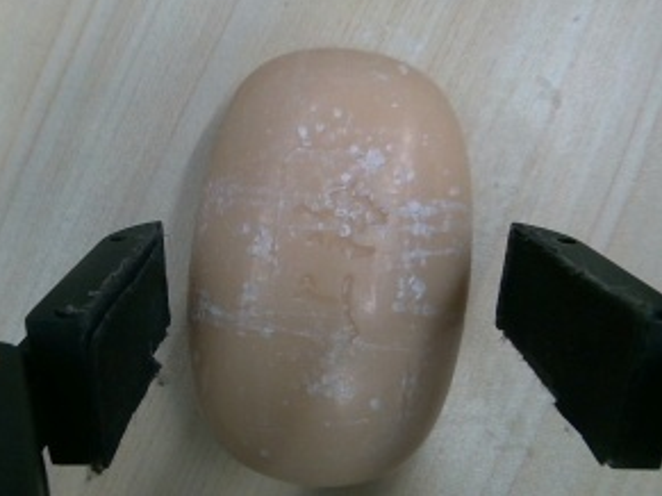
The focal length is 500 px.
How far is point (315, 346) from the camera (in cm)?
9.3
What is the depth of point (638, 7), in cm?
12.4
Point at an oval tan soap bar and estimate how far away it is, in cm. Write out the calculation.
Position in the image: (333, 240)
Edges: (194, 257), (466, 279)
Apparent size = sqrt((466 - 194)**2 + (279 - 257)**2) = 273 px
True size ~ 5.5 cm
Depth = focal length * true size / apparent size = 500 * 5.5 / 273 = 10.1 cm
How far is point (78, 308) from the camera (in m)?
0.066
